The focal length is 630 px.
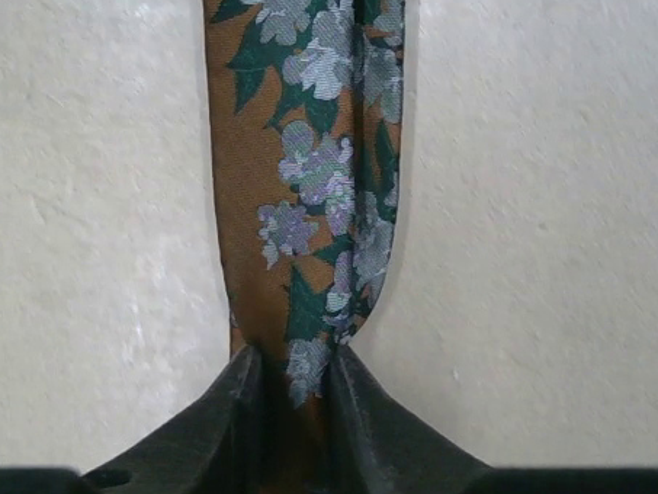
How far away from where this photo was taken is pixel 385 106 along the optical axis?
13.7cm

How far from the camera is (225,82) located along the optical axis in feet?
0.434

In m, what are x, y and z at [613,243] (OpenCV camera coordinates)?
(0.064, -0.001, 0.145)

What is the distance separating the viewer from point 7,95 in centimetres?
15.1

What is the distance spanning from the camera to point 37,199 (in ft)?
0.502

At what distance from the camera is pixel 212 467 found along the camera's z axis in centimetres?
7.6

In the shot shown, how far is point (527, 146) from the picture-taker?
0.144 meters

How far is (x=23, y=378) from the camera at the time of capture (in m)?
0.159

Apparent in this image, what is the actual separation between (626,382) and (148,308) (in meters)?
0.116

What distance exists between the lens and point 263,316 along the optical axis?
0.448 ft

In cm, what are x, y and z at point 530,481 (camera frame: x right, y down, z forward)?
(1.1, 1.3, 3.4)

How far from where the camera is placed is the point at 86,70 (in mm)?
149

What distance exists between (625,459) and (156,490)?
0.126 metres

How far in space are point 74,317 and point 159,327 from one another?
22 mm

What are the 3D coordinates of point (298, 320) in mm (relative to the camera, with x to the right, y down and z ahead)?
(-7, 16, 134)

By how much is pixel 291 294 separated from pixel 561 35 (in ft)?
0.264

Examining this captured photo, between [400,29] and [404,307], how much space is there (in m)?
0.061

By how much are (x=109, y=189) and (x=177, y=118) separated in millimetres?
24
